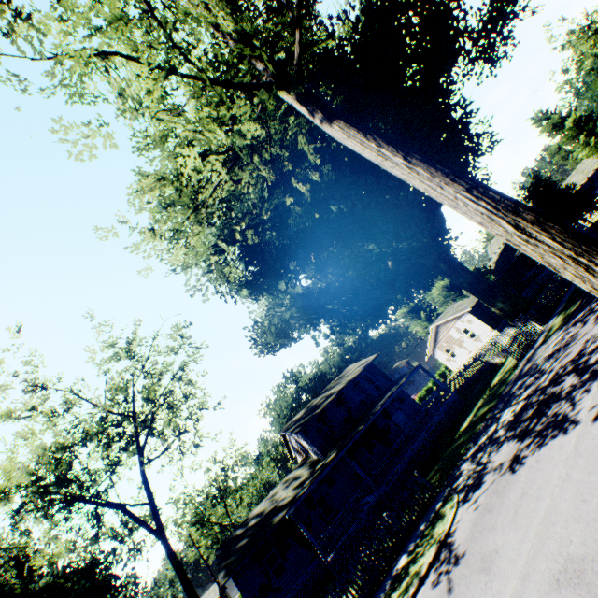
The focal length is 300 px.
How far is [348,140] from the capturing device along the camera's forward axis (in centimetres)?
680

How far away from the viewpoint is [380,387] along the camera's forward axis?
29875 mm

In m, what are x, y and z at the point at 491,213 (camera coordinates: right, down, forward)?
(3.32, -1.48, 5.18)

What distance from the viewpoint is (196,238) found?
685 inches

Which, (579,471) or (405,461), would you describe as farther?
(405,461)

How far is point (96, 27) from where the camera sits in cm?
506

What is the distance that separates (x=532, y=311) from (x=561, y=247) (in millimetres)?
21358

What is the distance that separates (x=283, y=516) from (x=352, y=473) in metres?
6.52

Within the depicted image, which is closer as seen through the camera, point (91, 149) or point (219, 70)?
point (91, 149)

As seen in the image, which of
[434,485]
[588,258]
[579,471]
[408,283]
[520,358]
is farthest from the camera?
[408,283]

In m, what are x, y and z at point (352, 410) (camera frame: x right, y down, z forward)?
(5.03, 10.45, 27.98)

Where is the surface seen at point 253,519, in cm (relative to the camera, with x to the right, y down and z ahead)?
(-380, 1843, 2505)

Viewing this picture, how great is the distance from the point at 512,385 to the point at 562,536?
12.4 metres

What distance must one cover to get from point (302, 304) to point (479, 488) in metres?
15.0

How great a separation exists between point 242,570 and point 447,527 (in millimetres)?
17279

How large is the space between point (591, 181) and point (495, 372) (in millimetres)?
46890

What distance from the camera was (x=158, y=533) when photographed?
1077 inches

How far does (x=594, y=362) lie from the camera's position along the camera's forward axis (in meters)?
10.7

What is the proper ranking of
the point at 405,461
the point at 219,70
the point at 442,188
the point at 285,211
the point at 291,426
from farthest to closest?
1. the point at 291,426
2. the point at 285,211
3. the point at 405,461
4. the point at 219,70
5. the point at 442,188

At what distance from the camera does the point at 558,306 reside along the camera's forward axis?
843 inches

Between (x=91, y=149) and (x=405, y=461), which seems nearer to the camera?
(x=91, y=149)

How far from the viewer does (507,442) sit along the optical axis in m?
11.8

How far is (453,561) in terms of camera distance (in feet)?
29.2
